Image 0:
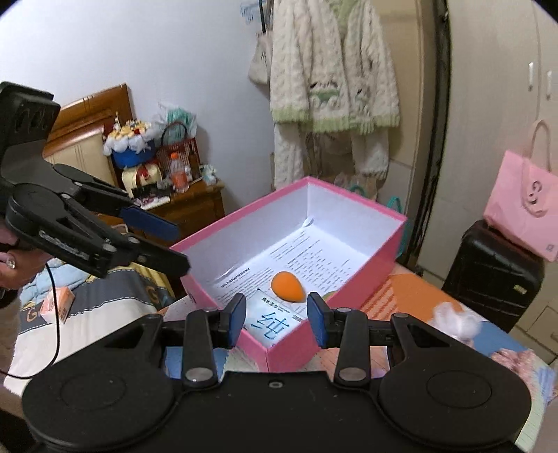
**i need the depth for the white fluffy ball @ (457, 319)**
0.264 m

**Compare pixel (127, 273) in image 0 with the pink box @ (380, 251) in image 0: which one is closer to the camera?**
the pink box @ (380, 251) in image 0

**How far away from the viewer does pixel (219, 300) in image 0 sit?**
0.388 m

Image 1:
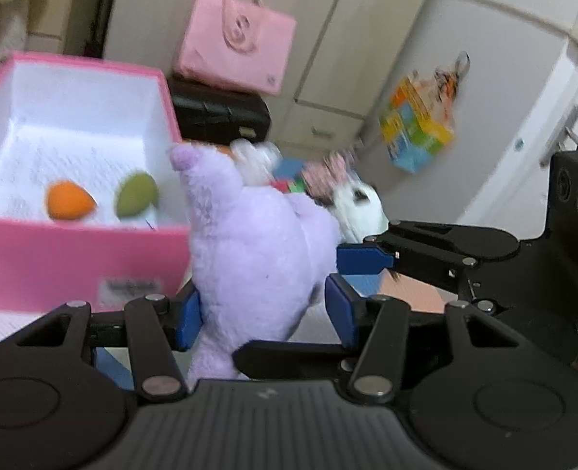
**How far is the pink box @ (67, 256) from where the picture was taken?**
0.202 m

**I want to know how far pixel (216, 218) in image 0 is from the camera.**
1.165 m

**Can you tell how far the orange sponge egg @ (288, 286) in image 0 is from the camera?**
0.371 m

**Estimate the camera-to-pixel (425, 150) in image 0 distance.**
1.000 m

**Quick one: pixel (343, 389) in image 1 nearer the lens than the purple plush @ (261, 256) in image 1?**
yes

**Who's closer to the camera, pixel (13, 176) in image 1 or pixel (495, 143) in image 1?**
pixel (13, 176) in image 1

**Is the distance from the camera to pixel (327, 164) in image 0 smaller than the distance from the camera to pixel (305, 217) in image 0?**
no

